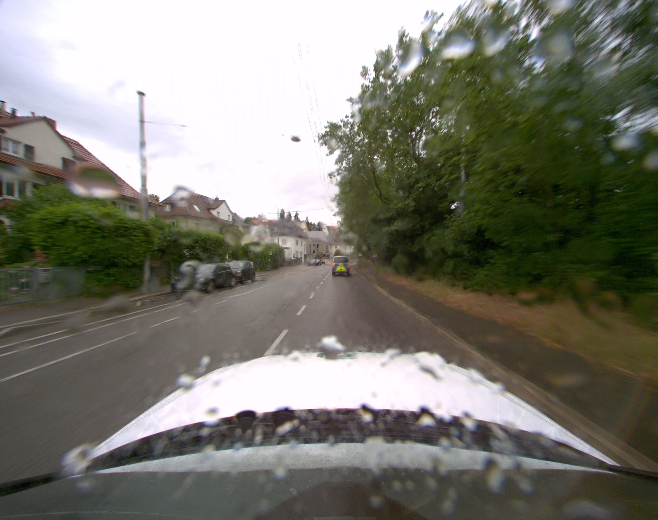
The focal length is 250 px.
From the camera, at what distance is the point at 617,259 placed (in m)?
5.13

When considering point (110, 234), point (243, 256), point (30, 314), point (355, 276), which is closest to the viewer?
point (30, 314)

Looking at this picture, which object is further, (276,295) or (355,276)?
(355,276)

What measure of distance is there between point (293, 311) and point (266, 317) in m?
1.00

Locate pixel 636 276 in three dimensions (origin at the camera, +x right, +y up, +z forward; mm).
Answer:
(6227, -355, 5069)

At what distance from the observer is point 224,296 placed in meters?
11.0

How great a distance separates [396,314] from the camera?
22.7 feet

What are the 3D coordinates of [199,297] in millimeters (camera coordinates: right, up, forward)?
(-5878, -1686, 10799)

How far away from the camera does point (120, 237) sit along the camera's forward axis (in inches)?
426

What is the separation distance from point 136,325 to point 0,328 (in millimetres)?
3255

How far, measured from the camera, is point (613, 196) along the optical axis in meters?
5.31

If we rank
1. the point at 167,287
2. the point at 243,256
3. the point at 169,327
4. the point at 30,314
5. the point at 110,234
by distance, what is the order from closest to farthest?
the point at 169,327, the point at 30,314, the point at 110,234, the point at 167,287, the point at 243,256

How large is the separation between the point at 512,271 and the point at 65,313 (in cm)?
1367

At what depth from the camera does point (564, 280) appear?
5560 mm

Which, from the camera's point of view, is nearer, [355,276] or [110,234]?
[110,234]

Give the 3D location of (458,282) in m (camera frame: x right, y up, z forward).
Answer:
(5.53, -1.08, 10.94)

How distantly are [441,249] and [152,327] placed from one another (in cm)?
1091

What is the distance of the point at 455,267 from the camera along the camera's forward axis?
436 inches

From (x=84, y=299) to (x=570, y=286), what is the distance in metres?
15.5

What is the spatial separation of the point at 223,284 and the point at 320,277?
9471mm

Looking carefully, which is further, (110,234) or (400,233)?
(400,233)

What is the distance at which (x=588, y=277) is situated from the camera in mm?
5038

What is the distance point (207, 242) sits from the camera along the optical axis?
17.8m
